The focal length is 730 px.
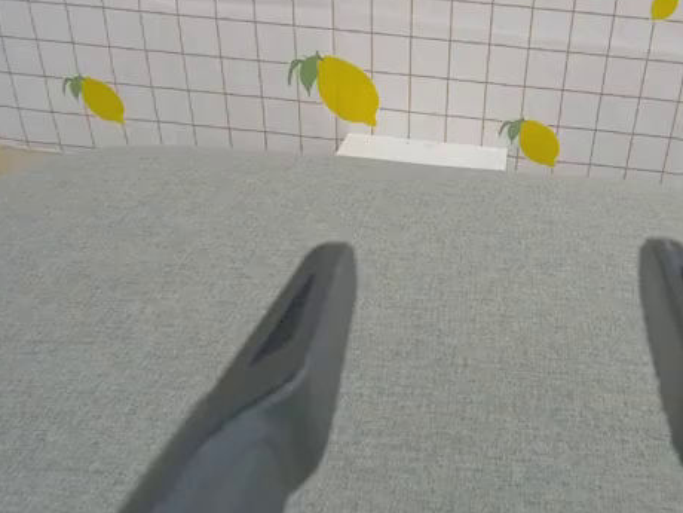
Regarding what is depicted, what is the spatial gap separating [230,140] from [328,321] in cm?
94.4

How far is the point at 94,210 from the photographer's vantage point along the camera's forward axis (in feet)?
1.350

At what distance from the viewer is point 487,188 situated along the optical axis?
15.98 inches

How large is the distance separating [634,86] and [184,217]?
0.655 meters

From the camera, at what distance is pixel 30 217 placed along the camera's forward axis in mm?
415

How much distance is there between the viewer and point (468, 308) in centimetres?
30.9

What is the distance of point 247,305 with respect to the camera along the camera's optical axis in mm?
322

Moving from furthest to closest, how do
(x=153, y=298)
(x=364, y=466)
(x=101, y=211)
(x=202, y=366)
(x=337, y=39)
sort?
(x=337, y=39), (x=101, y=211), (x=153, y=298), (x=202, y=366), (x=364, y=466)

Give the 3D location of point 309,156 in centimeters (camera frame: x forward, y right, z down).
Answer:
(45.3, -1.9, -6.2)

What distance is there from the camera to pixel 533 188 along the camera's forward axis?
406mm

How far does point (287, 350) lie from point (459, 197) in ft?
1.048

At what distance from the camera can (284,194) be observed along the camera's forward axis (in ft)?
1.337

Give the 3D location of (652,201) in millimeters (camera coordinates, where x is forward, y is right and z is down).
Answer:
(391, 176, -31)

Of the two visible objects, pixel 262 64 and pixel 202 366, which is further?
pixel 262 64

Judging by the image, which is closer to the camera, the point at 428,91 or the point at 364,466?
the point at 364,466

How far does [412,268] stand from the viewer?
0.337 m

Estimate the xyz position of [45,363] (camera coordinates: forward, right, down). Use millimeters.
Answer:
(306, -113, 41)

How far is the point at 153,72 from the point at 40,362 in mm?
747

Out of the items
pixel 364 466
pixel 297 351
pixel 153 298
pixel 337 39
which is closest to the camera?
pixel 297 351

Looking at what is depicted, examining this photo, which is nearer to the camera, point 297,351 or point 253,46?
point 297,351

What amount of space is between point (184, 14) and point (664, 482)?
0.850 meters

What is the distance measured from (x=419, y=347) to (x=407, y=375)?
1.6 centimetres

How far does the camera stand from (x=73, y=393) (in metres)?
0.289
